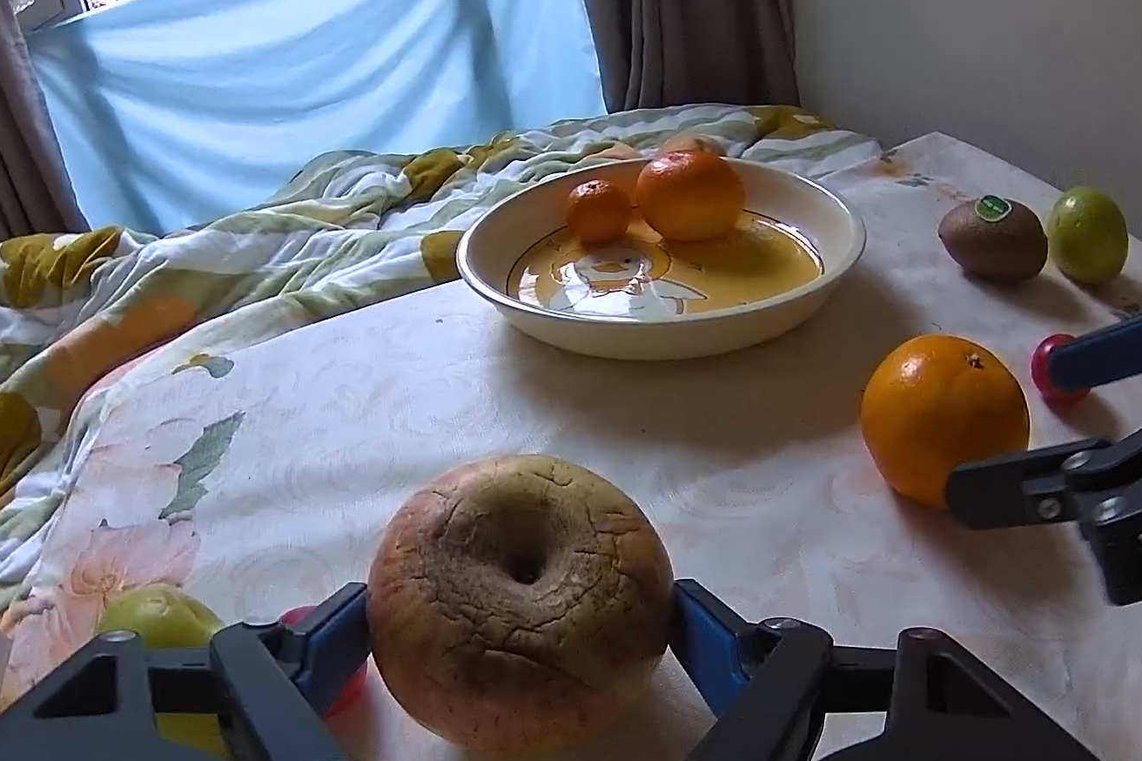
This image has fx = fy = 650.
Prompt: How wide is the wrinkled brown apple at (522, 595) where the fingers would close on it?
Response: 2.4 inches

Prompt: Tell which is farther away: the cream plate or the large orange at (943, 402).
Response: the cream plate

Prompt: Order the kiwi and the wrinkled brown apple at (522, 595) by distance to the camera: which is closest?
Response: the wrinkled brown apple

